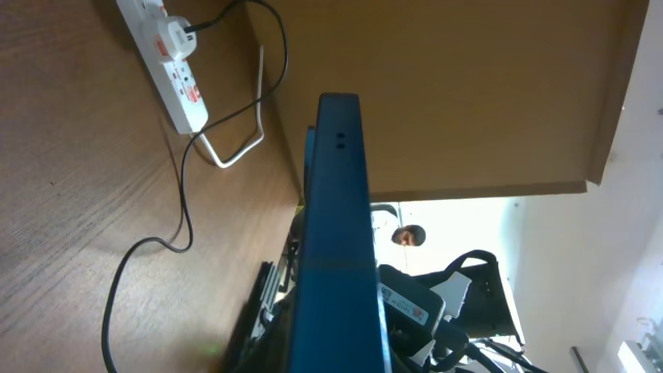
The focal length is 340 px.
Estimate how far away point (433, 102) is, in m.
0.814
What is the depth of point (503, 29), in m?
0.702
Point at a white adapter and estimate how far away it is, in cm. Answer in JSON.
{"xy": [167, 45], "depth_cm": 40.7}
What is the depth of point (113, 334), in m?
0.354
